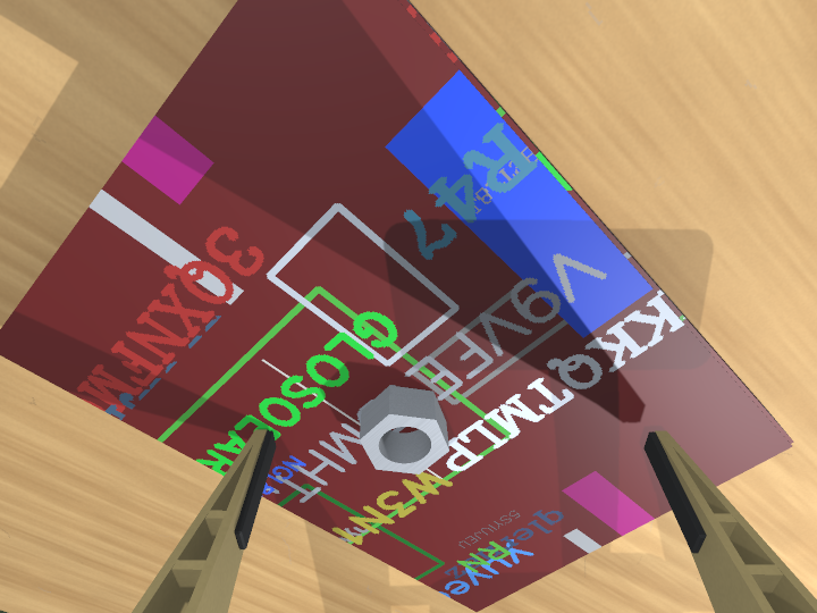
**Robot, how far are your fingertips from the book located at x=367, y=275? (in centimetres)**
Around 5.2 centimetres

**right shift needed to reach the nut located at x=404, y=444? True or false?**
False

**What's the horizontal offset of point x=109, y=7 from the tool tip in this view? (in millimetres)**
68 millimetres left

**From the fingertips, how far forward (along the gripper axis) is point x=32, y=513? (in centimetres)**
Around 1.0 centimetres

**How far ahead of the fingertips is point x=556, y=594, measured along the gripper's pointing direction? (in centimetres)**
Around 1.8 centimetres

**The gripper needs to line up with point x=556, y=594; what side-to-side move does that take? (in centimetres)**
4.4 centimetres right

